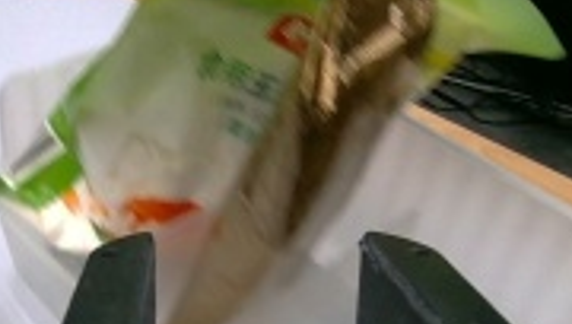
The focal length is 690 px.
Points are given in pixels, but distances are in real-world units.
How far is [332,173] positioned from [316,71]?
0.04m

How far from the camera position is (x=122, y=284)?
8.5cm

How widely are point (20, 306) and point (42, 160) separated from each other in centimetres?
6.8

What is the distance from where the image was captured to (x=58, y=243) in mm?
283

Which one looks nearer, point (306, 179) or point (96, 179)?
point (306, 179)

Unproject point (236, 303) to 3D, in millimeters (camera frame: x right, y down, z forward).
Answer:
(-16, 45, 215)

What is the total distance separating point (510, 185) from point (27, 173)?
195 millimetres

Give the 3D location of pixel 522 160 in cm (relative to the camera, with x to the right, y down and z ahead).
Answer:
(15.7, 0.0, 49.2)

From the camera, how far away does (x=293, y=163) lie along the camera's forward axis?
0.17 m

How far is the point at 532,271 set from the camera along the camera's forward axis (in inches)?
10.54

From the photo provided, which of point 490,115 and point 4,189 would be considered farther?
point 490,115

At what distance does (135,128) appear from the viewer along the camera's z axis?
0.26 meters

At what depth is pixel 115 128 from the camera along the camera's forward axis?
0.845ft

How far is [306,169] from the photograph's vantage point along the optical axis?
0.17m

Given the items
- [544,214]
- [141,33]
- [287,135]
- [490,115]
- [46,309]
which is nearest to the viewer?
[287,135]

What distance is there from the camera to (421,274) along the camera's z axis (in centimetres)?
9.2

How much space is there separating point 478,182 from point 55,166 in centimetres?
17.2

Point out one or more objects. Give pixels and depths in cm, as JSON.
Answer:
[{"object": "tub", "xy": [541, 255], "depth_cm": 26.4}, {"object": "brown bag", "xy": [360, 11], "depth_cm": 17.7}]
